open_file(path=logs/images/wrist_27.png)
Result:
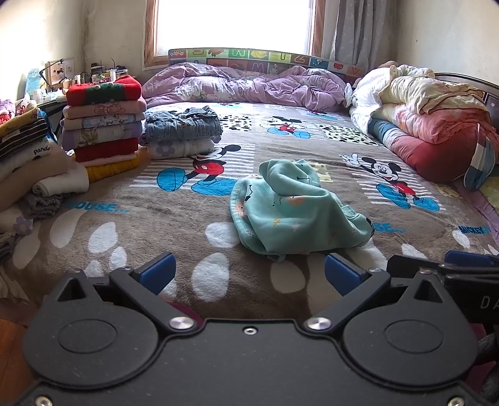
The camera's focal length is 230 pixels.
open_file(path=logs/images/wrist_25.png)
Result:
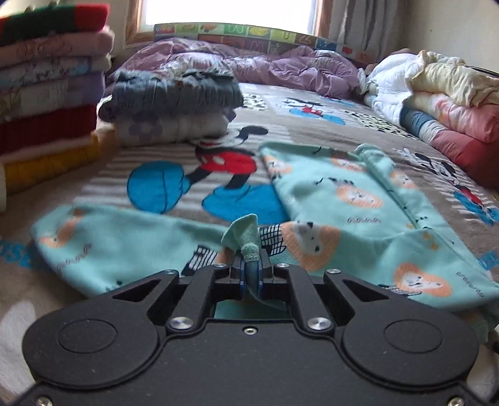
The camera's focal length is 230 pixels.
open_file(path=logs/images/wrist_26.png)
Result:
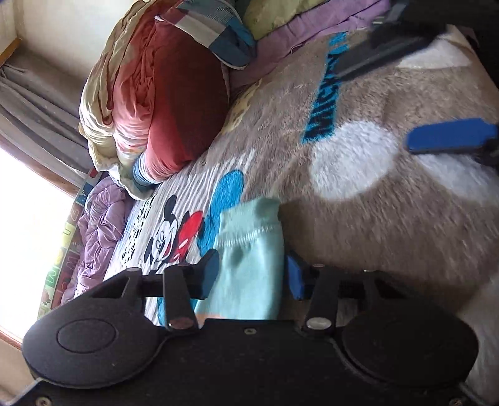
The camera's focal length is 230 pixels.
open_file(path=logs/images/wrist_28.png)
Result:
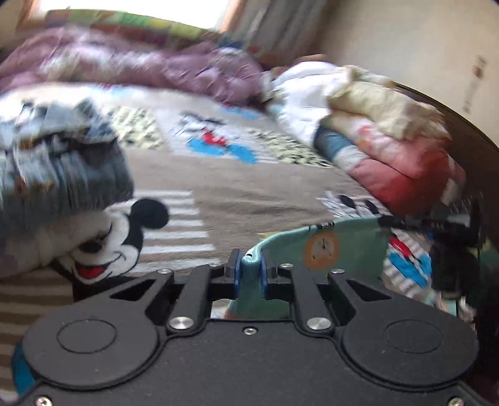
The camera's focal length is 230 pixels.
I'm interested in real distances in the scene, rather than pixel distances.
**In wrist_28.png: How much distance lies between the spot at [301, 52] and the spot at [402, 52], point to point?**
Roughly 80.8 cm.

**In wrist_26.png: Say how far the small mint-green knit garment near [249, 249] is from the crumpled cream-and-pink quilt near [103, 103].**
Best guess: 54.4 cm.

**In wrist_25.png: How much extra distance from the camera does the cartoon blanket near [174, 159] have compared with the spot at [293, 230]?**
The cartoon blanket near [174, 159] is 14.3 cm farther back.

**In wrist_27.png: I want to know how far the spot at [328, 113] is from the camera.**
Roughly 145.9 cm.

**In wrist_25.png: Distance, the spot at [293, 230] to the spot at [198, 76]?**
Just about 33.0 cm.

